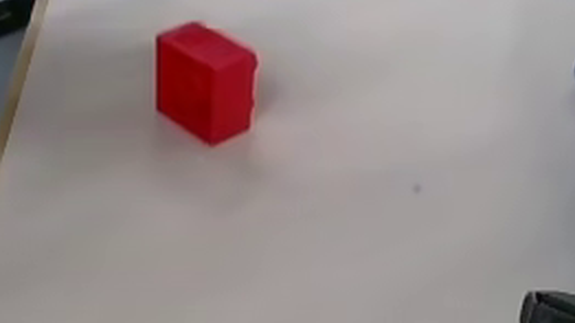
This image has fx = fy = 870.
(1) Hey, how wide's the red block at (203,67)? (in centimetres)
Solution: 3.6
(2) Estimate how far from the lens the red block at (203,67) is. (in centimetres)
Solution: 29.1
